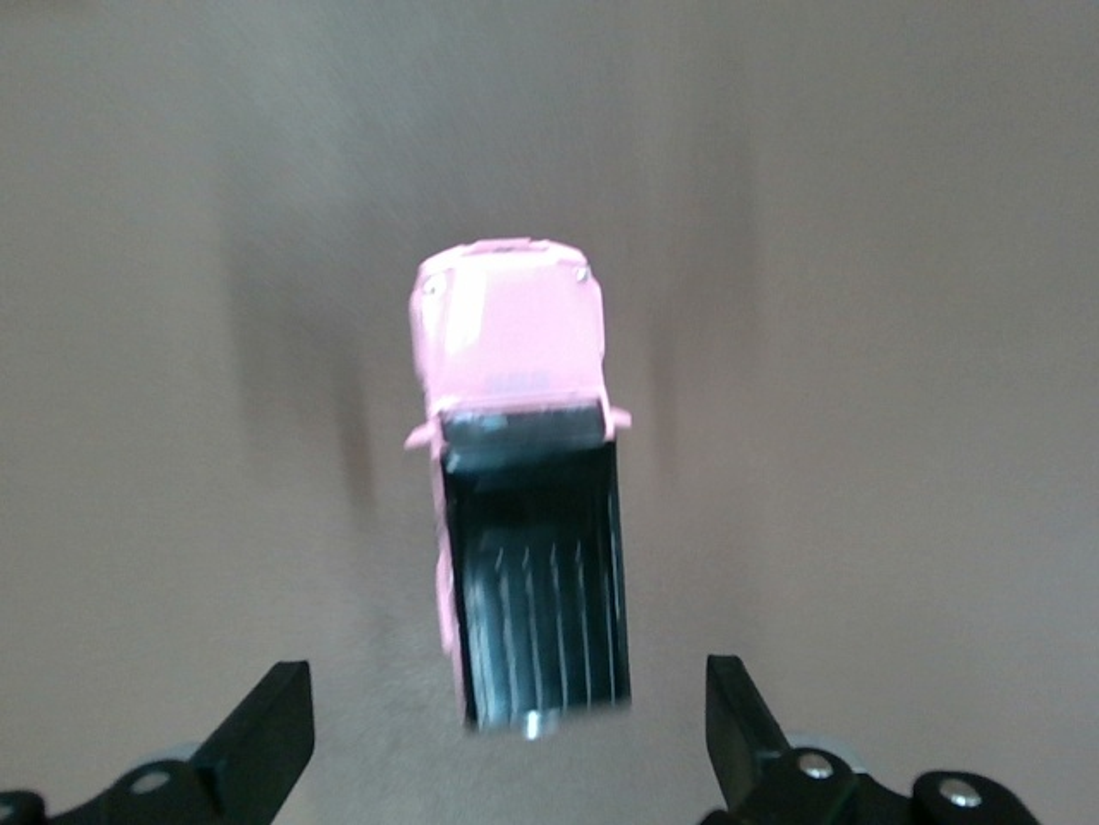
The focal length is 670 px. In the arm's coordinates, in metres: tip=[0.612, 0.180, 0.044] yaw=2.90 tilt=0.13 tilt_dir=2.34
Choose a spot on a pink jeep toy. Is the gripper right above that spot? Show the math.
Pink jeep toy: at (521, 428)
Where the gripper would land: (513, 671)
Offset right in the image ≈ 0.003 m
Offset up in the image ≈ 0.063 m
Image right, in the arm's axes = (cos(yaw), sin(yaw)) = (cos(2.90), sin(2.90)) = (-0.971, 0.239)
Image up, in the arm's axes = (-sin(yaw), cos(yaw)) = (-0.239, -0.971)
Move = offset right * image right + offset up * image up = 0.003 * (-0.971, 0.239) + 0.063 * (-0.239, -0.971) = (-0.018, -0.060) m
New position = tip + move = (0.612, 0.180) + (-0.018, -0.060) = (0.594, 0.120) m
Length of the move = sqrt((-0.018)^2 + (-0.060)^2) = 0.063 m
Lined up (within 0.02 m)? 0.063 >= 0.02, so no
